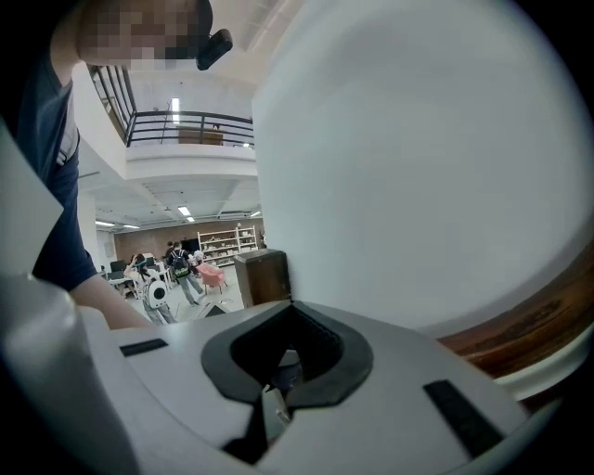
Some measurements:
The nearer to the camera, of the dark newel post at pixel (x=262, y=275) and pixel (x=216, y=209), is the dark newel post at pixel (x=262, y=275).
The z-distance from the camera to pixel (x=287, y=160) is 40.5 cm.
In camera coordinates, pixel (x=189, y=231) has a depth of 403.3 cm.
In camera coordinates, pixel (x=279, y=109) has a depth of 38.9 cm.
Pixel (x=393, y=138) lies at a distance from the dark newel post at pixel (x=262, y=275) of about 46.2 cm.
